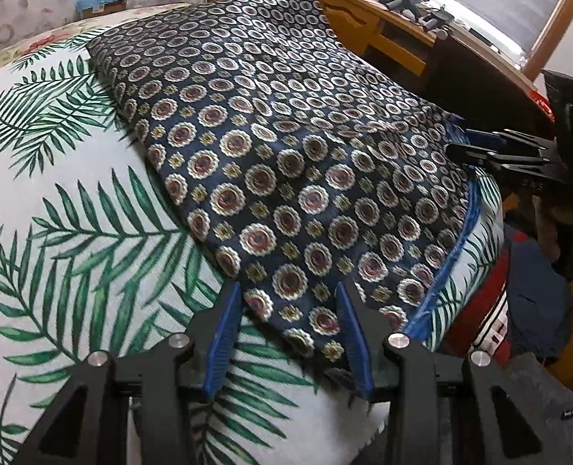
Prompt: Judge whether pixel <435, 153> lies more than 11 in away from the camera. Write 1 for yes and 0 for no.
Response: 0

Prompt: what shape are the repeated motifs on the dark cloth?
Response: They're round, like circles with a pale ring.

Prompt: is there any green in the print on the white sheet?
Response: Yes, the white sheet has green leaves printed on it.

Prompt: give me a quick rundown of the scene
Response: A dark navy cloth with a repeating print is spread over a white sheet with green palm leaves. Two blue gripper fingers reach in from the bottom edge, and another dark gripper comes in from the right near the cloth's edge. There's some wooden furniture at the top right.

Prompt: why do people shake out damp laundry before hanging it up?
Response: Shaking it out loosens wrinkles and helps it dry more evenly.

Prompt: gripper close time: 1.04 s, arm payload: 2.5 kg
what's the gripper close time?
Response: The gripper close time is 1.04 s.

